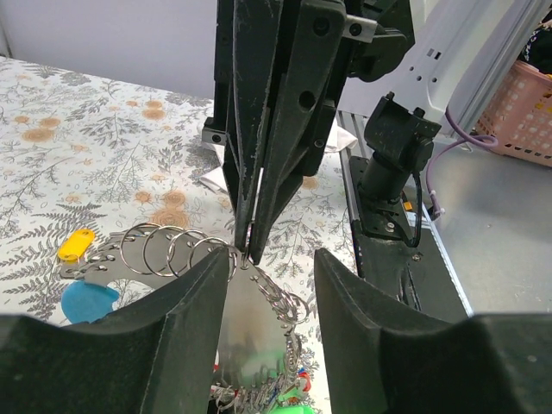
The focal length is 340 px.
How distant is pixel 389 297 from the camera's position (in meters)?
0.091

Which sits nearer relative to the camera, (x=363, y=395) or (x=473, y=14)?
(x=363, y=395)

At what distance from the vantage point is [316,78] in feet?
0.506

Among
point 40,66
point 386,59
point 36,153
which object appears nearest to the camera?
point 386,59

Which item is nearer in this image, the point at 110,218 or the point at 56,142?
the point at 110,218

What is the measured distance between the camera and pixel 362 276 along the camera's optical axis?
0.397 meters

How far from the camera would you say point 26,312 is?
0.289 metres

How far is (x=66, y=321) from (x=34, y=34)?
0.683 m

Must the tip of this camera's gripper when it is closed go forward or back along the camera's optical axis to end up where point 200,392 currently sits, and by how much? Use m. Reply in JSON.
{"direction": "back", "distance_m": 0.053}

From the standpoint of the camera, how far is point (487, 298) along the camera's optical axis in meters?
0.404

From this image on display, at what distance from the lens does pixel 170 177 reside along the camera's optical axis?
469 millimetres

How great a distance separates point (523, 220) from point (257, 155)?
579mm

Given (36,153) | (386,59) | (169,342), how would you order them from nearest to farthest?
(169,342)
(386,59)
(36,153)

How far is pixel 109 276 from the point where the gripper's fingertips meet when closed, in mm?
80

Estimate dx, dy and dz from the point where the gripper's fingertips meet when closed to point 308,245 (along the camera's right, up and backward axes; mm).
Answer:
(42, -24, -271)

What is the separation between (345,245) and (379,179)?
0.118 metres

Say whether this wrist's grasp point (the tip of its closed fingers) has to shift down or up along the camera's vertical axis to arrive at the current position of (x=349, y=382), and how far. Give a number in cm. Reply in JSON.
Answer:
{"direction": "down", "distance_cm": 2.2}

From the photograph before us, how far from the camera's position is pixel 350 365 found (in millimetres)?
79

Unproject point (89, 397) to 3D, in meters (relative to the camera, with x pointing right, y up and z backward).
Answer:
(-0.026, -0.026, -0.046)

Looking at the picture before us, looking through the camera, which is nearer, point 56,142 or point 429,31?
point 429,31

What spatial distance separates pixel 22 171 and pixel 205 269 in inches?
17.16

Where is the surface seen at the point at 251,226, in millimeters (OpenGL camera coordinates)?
(-12, -7, -157)

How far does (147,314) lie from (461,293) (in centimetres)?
41.6

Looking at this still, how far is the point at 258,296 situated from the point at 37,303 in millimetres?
248

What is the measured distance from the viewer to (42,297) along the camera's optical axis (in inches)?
11.90

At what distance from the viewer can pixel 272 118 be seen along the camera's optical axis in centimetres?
15.9

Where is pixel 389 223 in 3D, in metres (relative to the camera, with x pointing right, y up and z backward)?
(0.153, -0.017, -0.460)
